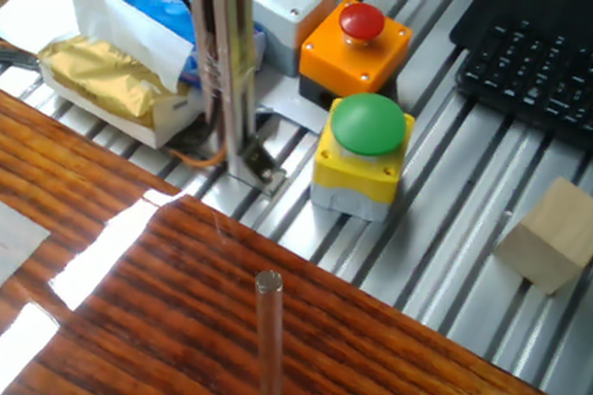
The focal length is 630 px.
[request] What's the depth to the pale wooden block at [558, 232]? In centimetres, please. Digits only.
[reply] 49.2
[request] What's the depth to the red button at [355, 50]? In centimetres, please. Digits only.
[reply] 55.7
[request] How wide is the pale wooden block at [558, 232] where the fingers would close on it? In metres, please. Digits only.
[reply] 0.057
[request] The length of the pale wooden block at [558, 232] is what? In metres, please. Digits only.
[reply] 0.080
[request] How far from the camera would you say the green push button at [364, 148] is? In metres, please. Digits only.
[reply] 0.489
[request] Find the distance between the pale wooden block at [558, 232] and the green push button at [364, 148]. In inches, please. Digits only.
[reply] 6.5
